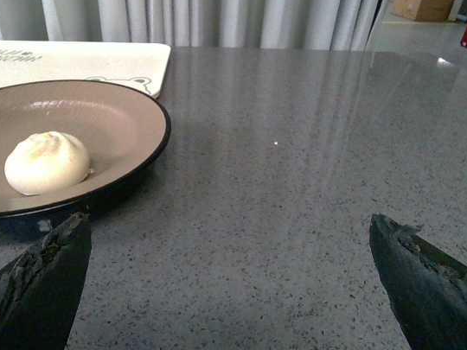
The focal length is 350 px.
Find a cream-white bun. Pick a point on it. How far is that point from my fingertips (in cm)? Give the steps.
Where the fingertips would meet: pixel (221, 224), depth ≈ 10.0 cm
Cream-white bun: pixel (49, 162), depth ≈ 23.4 cm
Forward = object depth − fingertip depth = 23.4 − 10.0 = 13.4 cm
Right of the fingertips ≈ -10.7 cm
Down from the fingertips ≈ -1.2 cm
Distance = √(forward² + right² + down²) = √(13.4² + (-10.7)² + (-1.2)²) = 17.2 cm
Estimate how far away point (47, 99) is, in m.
0.363
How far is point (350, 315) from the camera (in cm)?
19.8
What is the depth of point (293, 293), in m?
0.210
